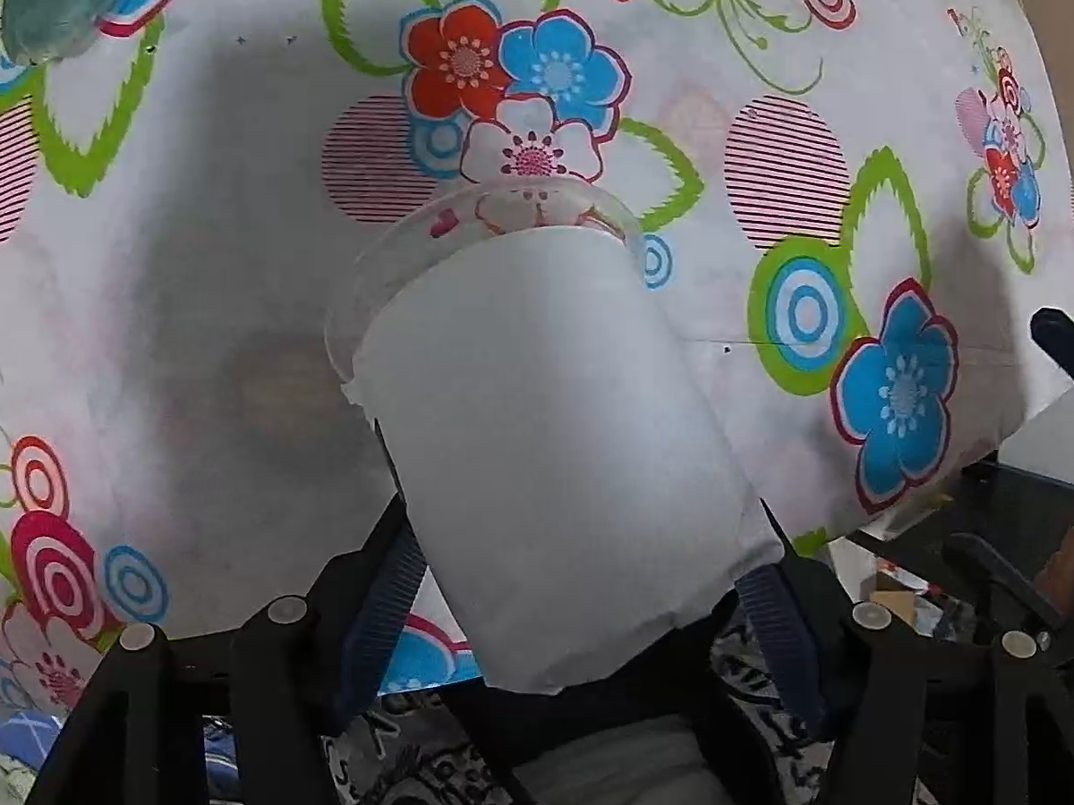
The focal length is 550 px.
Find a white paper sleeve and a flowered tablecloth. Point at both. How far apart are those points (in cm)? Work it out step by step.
White paper sleeve: at (561, 442), depth ≈ 8.3 cm
Flowered tablecloth: at (212, 236), depth ≈ 12.8 cm
Difference in the image plane ≈ 11.1 cm
Depth difference = 12.8 − 8.3 = 4.5 cm
Distance = √(difference in the image plane² + depth difference²) = √(11.1² + 4.5²) = 12.0 cm
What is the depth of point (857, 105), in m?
0.182
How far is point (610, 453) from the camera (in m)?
0.083
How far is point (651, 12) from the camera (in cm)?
15.6
